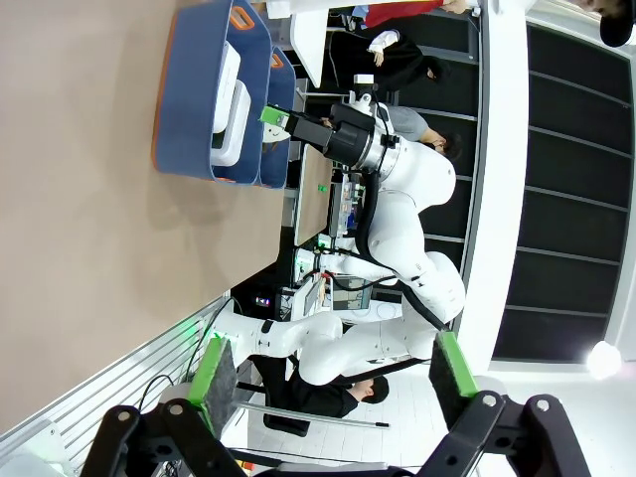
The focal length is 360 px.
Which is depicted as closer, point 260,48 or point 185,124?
point 185,124

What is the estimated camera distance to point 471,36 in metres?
3.841

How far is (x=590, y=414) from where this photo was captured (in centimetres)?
314.1

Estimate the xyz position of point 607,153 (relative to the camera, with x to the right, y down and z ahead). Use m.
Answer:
(3.831, -1.193, 3.550)

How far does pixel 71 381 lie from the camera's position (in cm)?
31.5

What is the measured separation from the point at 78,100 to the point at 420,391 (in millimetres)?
4143

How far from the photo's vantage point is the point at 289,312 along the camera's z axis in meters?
2.249

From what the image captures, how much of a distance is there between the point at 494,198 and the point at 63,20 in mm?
4395

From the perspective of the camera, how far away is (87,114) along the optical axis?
12.21 inches

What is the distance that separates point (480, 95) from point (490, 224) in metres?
1.617

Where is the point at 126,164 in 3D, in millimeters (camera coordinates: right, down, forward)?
(-235, -98, 394)

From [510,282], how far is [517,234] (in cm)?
62.9

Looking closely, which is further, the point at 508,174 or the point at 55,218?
the point at 508,174

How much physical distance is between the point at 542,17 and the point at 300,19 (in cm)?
433.3

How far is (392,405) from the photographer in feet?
11.586

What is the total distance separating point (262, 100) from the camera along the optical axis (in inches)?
23.49

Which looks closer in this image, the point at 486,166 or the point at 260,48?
the point at 260,48

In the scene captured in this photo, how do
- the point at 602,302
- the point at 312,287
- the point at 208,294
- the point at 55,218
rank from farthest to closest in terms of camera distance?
the point at 602,302
the point at 312,287
the point at 208,294
the point at 55,218

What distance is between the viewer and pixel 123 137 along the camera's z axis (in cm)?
37.9

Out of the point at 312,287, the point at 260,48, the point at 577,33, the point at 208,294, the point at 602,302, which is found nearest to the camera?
the point at 260,48

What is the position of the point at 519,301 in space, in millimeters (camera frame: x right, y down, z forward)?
(2591, 742, 4102)

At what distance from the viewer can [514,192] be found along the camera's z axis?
3870 mm

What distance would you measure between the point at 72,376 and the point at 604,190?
530.9cm
